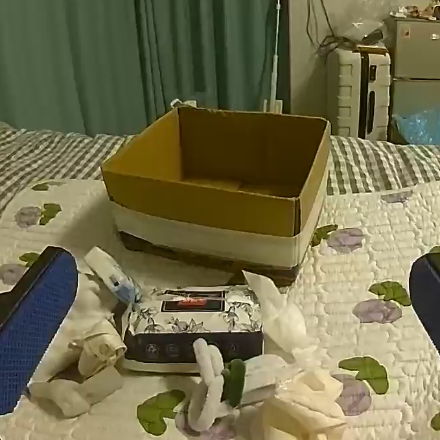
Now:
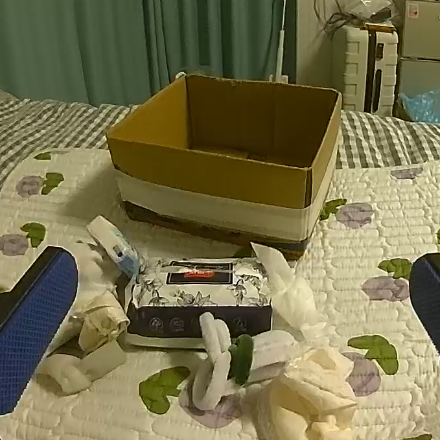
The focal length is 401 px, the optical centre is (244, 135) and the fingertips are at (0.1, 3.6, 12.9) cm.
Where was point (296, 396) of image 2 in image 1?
[287, 416]
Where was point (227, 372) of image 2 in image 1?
[220, 395]
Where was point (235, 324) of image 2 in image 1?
[228, 349]
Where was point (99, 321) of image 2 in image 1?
[97, 348]
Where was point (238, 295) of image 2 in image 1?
[230, 321]
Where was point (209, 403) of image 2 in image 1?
[204, 424]
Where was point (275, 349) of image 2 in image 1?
[266, 372]
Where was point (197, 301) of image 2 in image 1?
[190, 328]
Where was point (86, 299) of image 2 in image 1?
[85, 327]
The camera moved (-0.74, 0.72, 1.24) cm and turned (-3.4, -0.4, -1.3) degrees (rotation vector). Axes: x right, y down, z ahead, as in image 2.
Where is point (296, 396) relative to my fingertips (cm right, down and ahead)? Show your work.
Same point in image 1: (287, 416)
Lens distortion: too large to triangulate
Estimated depth ≈ 21.0 cm
Right of the camera ≈ 3.3 cm
Down from the camera ≈ 16.3 cm
From the fingertips = (right, down, depth) - fingertips = (3.3, 16.3, 21.0) - (0.1, 3.6, 12.9) = (3.2, 12.7, 8.1) cm
Would the fingertips close on that exact spot? no
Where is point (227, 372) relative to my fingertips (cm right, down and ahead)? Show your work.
Same point in image 1: (220, 395)
Lens distortion: too large to triangulate
Estimated depth ≈ 23.2 cm
Right of the camera ≈ -1.1 cm
Down from the camera ≈ 15.8 cm
From the fingertips = (right, down, depth) - fingertips = (-1.1, 15.8, 23.2) - (0.1, 3.6, 12.9) = (-1.2, 12.2, 10.3) cm
Would the fingertips close on that exact spot? no
